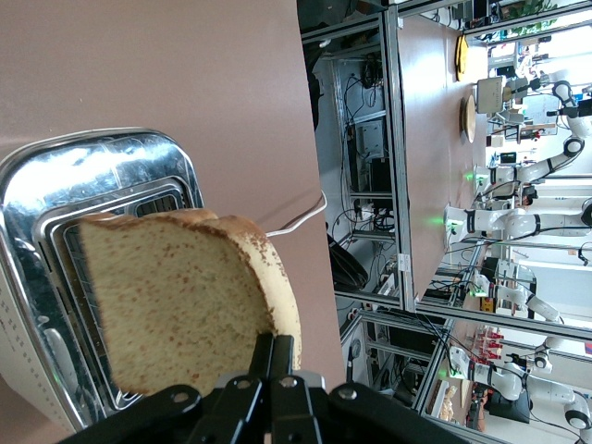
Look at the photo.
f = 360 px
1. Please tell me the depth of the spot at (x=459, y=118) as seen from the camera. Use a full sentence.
The distance from the camera to the spot at (x=459, y=118) is 214.3 centimetres.
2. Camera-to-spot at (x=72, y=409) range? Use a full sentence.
The photo places the spot at (x=72, y=409) at a depth of 24.0 centimetres.
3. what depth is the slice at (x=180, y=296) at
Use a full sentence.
The depth of the slice at (x=180, y=296) is 17.5 centimetres.
